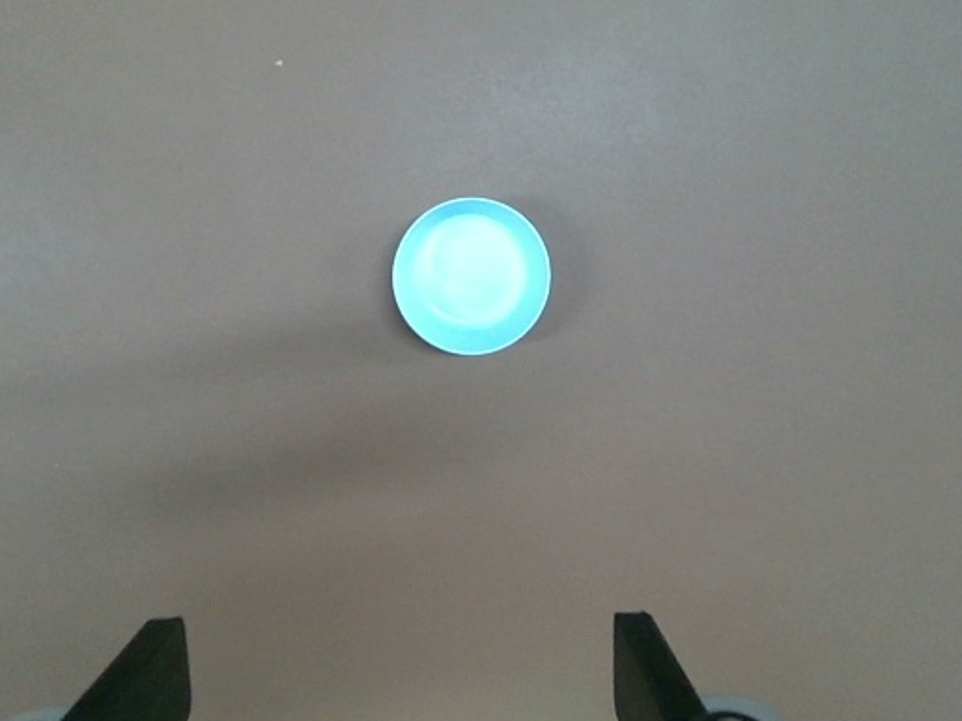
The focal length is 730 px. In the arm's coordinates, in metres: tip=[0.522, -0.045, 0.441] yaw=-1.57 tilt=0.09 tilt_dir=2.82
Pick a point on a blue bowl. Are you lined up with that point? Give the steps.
Blue bowl: pixel (471, 277)
Spot straight below the gripper: (445, 330)
Gap right in the picture ~ 0.022 m
Gap up in the picture ~ 0.042 m
Picture right, in the arm's axes = (cos(yaw), sin(yaw)) = (cos(-1.57), sin(-1.57)) = (0.001, -1.000)
Picture up, in the arm's axes = (-sin(yaw), cos(yaw)) = (1.000, 0.001)
Move = gap right * picture right + gap up * picture up = 0.022 * (0.001, -1.000) + 0.042 * (1.000, 0.001) = (0.042, -0.022) m
New position = tip + move = (0.522, -0.045) + (0.042, -0.022) = (0.564, -0.067) m
Length of the move = sqrt(0.042**2 + (-0.022)**2) = 0.047 m
Lined up (within 0.02 m)? 0.047 >= 0.02, so no
